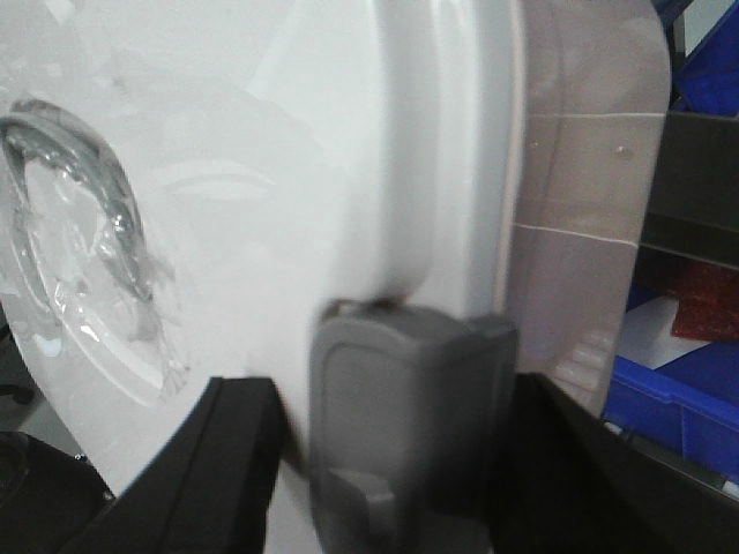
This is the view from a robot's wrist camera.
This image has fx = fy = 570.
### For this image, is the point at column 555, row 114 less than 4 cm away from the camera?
No

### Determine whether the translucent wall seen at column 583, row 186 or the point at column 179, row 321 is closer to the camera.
The translucent wall seen at column 583, row 186

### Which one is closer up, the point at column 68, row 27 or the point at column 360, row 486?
The point at column 360, row 486

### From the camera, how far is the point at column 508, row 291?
Approx. 9.3 cm

